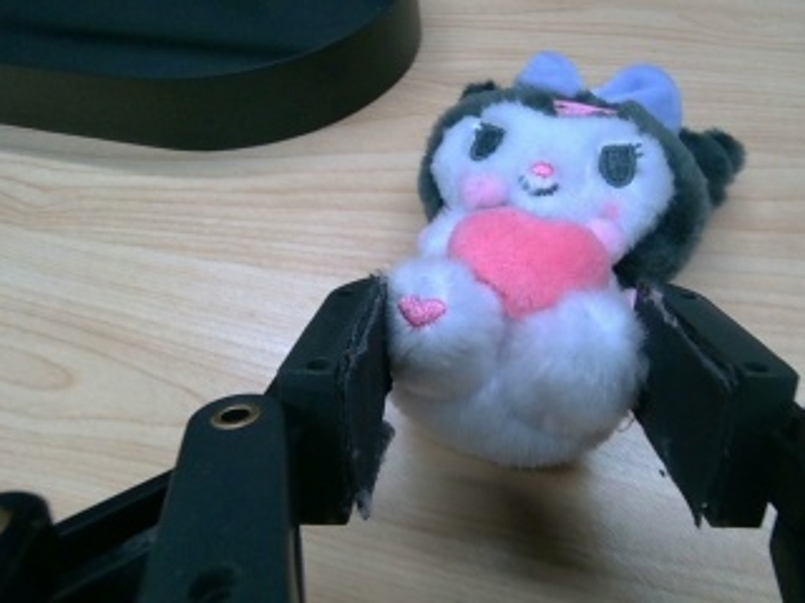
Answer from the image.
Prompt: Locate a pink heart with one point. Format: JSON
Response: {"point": [537, 275]}

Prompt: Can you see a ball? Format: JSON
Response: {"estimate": false}

